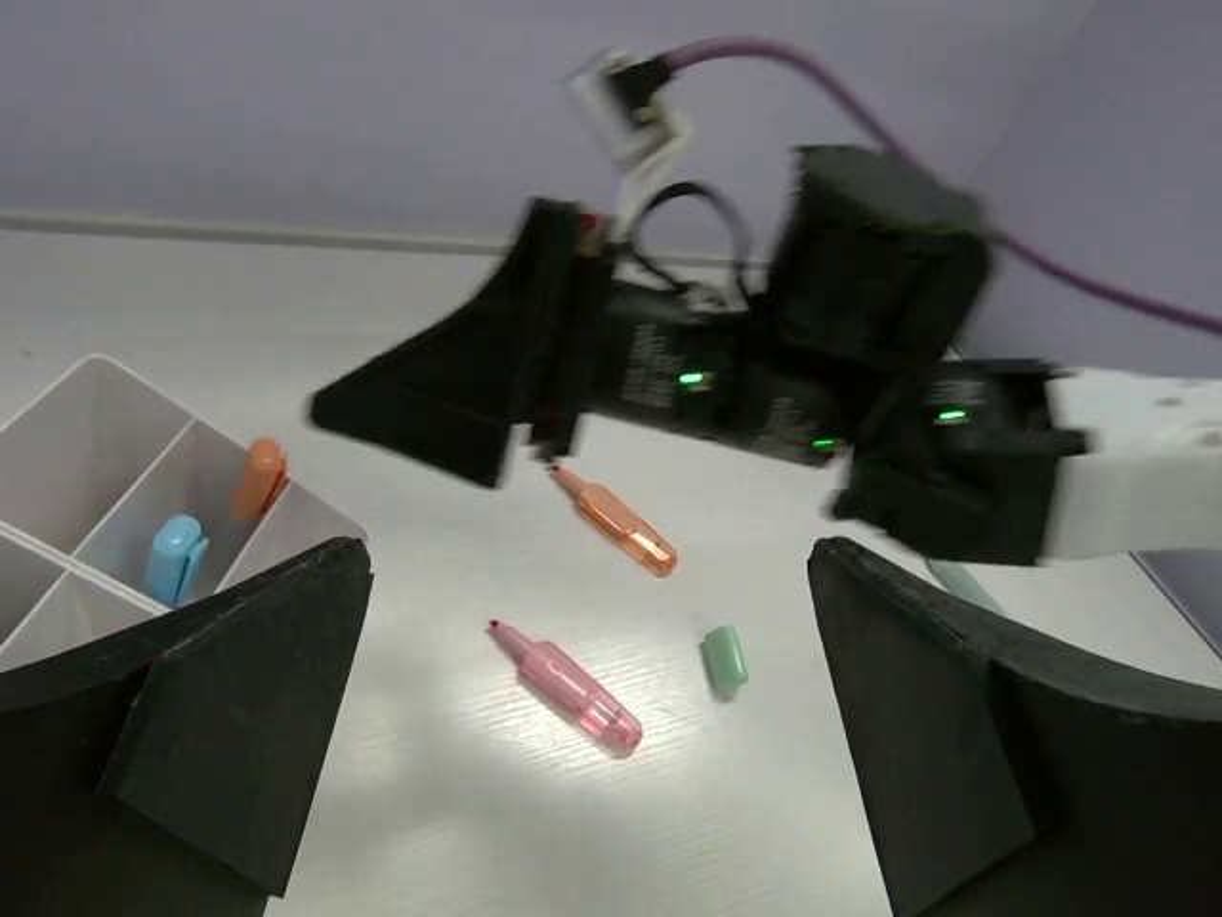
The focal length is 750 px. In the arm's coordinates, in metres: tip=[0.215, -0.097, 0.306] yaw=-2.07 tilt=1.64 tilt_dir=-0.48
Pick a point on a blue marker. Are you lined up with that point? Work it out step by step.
Blue marker: pixel (180, 545)
Spot straight below the gripper: (412, 912)
Error right in the picture ≈ -0.140 m
Error up in the picture ≈ 0.124 m
Picture right, in the arm's axes = (cos(yaw), sin(yaw)) = (cos(-2.07), sin(-2.07)) = (-0.479, -0.878)
Picture up, in the arm's axes = (-sin(yaw), cos(yaw)) = (0.878, -0.479)
Move = error right × picture right + error up × picture up = -0.140 × (-0.479, -0.878) + 0.124 × (0.878, -0.479) = (0.176, 0.064) m
Target = tip + move = (0.215, -0.097) + (0.176, 0.064) = (0.391, -0.033) m
Length of the move = √(0.176² + 0.064²) = 0.187 m
Lined up (within 0.02 m)? 0.187 ≥ 0.02, so no
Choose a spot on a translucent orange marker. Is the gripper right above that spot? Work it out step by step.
Translucent orange marker: pixel (596, 501)
Spot straight below the gripper: (412, 912)
Error right in the picture ≈ 0.084 m
Error up in the picture ≈ 0.271 m
Picture right, in the arm's axes = (cos(yaw), sin(yaw)) = (cos(-2.07), sin(-2.07)) = (-0.479, -0.878)
Picture up, in the arm's axes = (-sin(yaw), cos(yaw)) = (0.878, -0.479)
Move = error right × picture right + error up × picture up = 0.084 × (-0.479, -0.878) + 0.271 × (0.878, -0.479) = (0.198, -0.204) m
Target = tip + move = (0.215, -0.097) + (0.198, -0.204) = (0.413, -0.301) m
Length of the move = √(0.198² + (-0.204)²) = 0.284 m
Lined up (within 0.02 m)? 0.284 ≥ 0.02, so no
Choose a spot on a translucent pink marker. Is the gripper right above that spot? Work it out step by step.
Translucent pink marker: pixel (545, 663)
Spot straight below the gripper: (412, 912)
Error right in the picture ≈ 0.054 m
Error up in the picture ≈ 0.135 m
Picture right, in the arm's axes = (cos(yaw), sin(yaw)) = (cos(-2.07), sin(-2.07)) = (-0.479, -0.878)
Picture up, in the arm's axes = (-sin(yaw), cos(yaw)) = (0.878, -0.479)
Move = error right × picture right + error up × picture up = 0.054 × (-0.479, -0.878) + 0.135 × (0.878, -0.479) = (0.093, -0.112) m
Target = tip + move = (0.215, -0.097) + (0.093, -0.112) = (0.308, -0.209) m
Length of the move = √(0.093² + (-0.112)²) = 0.146 m
Lined up (within 0.02 m)? 0.146 ≥ 0.02, so no
